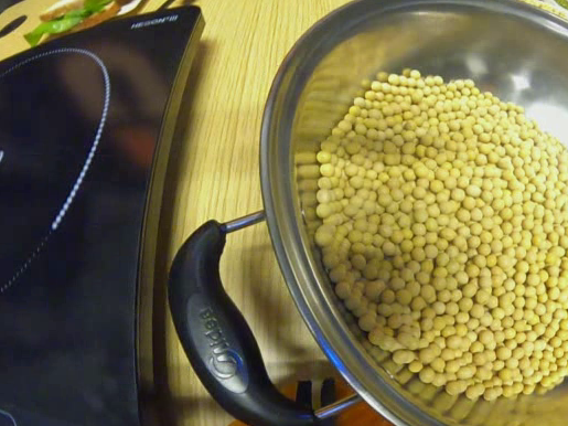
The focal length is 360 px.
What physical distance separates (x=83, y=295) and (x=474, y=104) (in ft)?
0.76

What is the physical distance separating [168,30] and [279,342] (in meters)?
0.21

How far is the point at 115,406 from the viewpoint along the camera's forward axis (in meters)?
0.11

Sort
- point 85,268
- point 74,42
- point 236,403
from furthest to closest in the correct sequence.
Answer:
point 74,42 > point 85,268 > point 236,403

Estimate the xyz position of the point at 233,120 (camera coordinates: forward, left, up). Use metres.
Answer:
(0.201, 0.030, 0.062)

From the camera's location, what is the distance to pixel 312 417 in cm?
8.9

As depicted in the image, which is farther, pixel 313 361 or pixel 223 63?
pixel 223 63

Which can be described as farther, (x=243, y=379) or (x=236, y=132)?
(x=236, y=132)

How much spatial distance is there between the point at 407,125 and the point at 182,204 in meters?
0.13

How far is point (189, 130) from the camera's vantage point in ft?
0.65

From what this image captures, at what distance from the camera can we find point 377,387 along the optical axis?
82mm

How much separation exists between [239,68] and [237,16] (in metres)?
0.08

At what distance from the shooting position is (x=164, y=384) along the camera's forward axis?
146 millimetres

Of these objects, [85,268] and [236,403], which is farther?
[85,268]

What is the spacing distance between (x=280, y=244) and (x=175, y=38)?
0.16 m

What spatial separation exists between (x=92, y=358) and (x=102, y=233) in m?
0.06

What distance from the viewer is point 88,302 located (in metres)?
0.12

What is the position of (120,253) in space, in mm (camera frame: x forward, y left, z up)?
(131, 66, -17)

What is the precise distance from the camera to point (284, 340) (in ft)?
0.52

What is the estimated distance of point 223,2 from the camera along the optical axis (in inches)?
10.13

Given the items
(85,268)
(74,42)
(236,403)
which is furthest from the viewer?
(74,42)

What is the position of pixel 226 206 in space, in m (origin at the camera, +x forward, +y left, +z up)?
(0.178, 0.029, 0.004)

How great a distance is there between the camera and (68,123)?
154 mm
